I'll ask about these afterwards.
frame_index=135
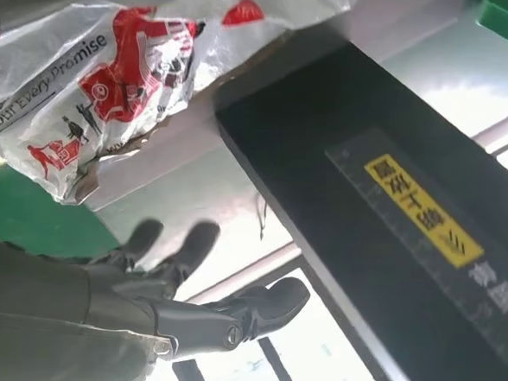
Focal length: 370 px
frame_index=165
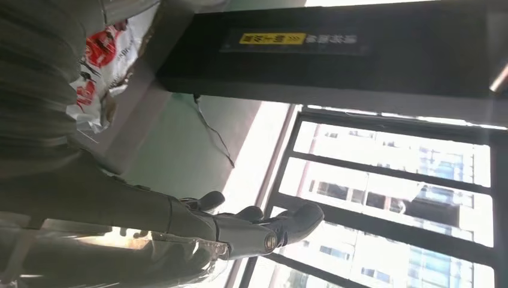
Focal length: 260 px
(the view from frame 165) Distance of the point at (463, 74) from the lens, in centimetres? 23.6 cm
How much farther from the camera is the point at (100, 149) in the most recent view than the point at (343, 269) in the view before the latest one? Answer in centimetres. 6.7 cm
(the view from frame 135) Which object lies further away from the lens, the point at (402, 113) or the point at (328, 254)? The point at (402, 113)
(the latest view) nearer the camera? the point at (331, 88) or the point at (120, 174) The point at (331, 88)
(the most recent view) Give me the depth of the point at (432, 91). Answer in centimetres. 23.8 cm
